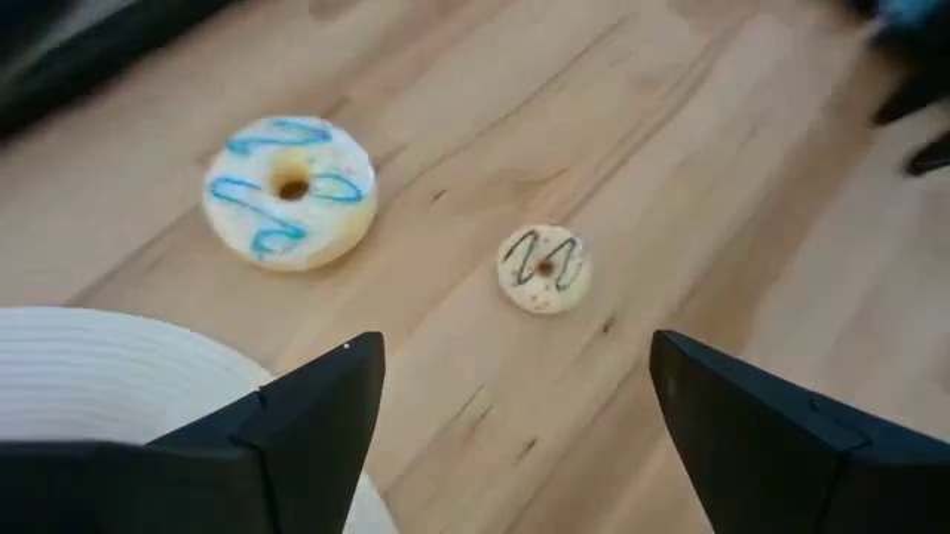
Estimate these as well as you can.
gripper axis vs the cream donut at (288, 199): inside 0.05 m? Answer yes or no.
No.
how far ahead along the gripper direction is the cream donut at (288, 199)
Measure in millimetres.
142 mm.
